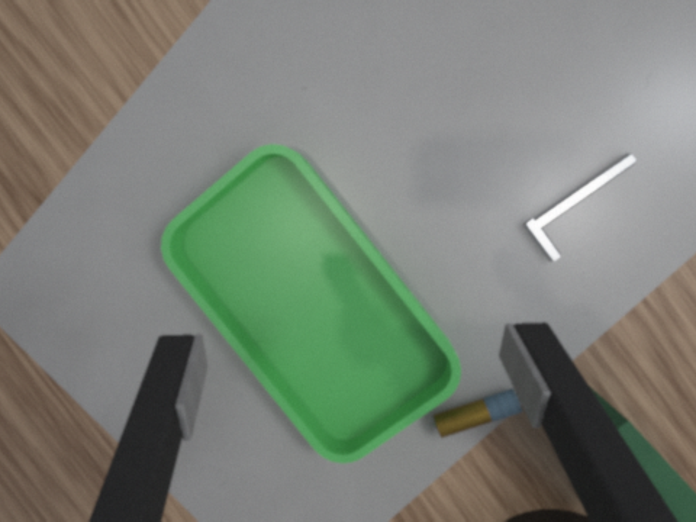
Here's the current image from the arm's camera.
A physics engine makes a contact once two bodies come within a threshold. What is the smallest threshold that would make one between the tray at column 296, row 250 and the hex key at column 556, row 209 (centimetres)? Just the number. 7.3
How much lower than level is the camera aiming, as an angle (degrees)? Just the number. 82
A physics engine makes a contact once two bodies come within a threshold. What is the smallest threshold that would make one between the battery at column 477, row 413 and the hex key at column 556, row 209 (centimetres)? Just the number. 7.8
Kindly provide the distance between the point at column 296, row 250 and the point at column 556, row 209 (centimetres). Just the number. 15.0
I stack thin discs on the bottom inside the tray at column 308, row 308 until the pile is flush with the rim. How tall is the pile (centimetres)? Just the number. 1.9
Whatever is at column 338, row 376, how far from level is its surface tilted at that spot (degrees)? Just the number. 0
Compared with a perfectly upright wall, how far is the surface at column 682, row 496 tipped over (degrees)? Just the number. 90
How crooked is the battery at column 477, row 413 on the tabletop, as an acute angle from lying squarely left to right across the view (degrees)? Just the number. 22
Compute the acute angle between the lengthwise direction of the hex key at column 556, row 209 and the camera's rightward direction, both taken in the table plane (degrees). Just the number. 37
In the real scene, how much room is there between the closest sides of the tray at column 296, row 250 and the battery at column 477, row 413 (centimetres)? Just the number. 1.0
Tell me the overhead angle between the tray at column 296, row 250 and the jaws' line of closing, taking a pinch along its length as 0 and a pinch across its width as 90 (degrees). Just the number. 53
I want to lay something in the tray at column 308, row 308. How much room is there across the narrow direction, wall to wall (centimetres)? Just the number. 9.1
